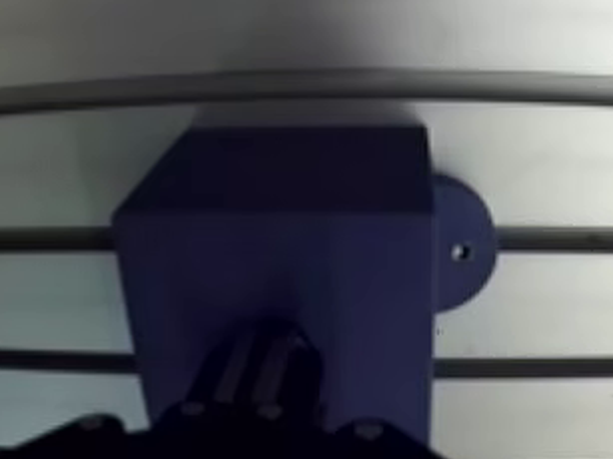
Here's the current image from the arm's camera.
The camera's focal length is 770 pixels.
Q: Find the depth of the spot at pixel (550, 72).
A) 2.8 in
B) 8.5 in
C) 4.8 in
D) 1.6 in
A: B
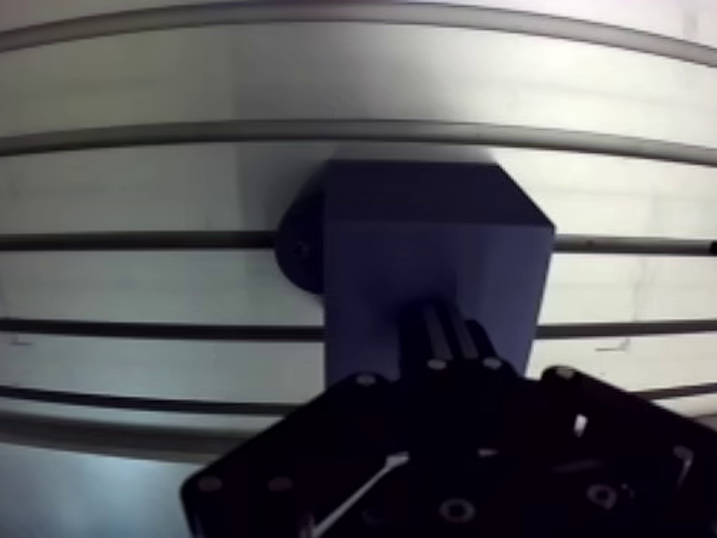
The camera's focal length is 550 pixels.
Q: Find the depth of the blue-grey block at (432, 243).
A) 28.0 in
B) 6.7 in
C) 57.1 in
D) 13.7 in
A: B
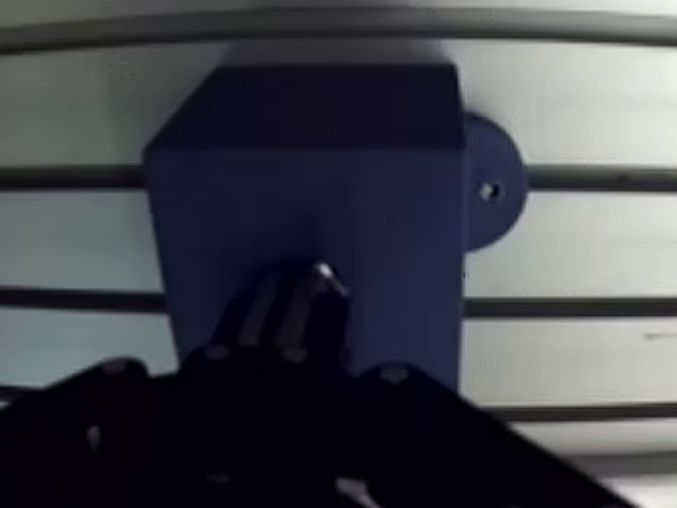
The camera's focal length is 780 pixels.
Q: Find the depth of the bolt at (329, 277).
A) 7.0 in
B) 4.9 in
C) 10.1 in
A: A
